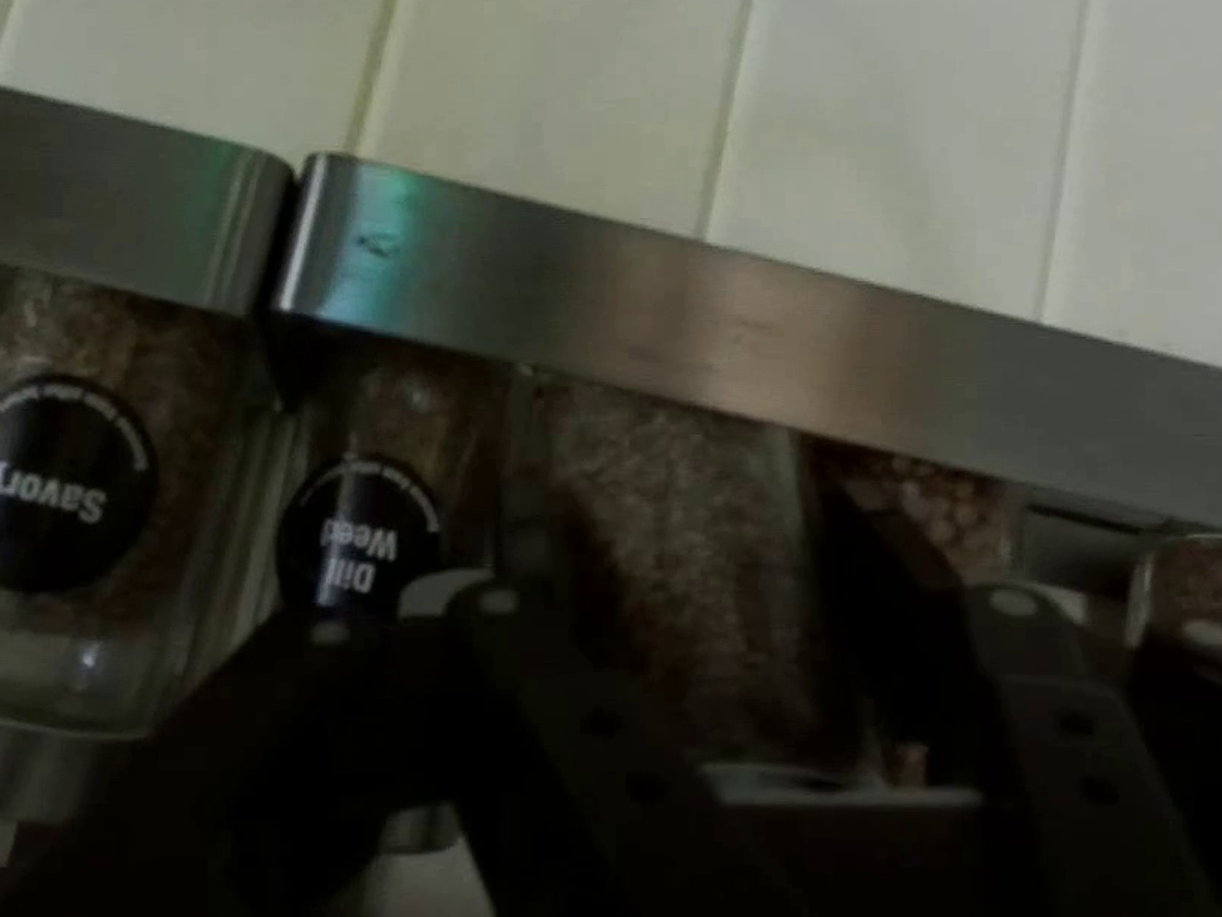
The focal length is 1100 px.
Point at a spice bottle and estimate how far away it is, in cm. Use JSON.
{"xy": [675, 477], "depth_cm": 15.7}
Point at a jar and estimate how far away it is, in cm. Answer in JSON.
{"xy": [21, 672], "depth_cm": 15.6}
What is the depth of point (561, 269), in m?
0.160
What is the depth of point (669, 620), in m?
0.147
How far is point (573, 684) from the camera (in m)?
0.102
